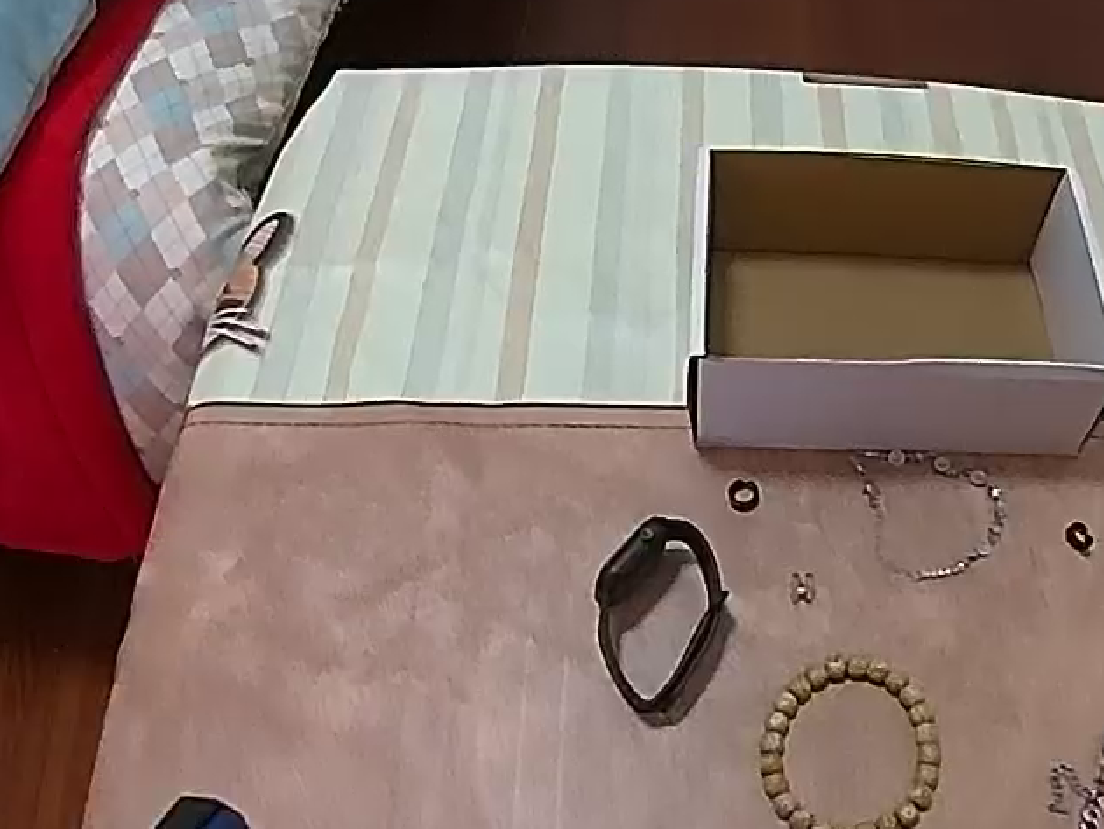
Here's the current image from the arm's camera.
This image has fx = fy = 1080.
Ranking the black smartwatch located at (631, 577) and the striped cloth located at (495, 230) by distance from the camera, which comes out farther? striped cloth
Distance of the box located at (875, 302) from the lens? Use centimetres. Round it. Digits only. 52
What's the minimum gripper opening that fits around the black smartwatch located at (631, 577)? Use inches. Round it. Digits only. 2
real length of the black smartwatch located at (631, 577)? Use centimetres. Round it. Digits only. 8
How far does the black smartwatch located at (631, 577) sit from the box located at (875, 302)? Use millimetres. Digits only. 191
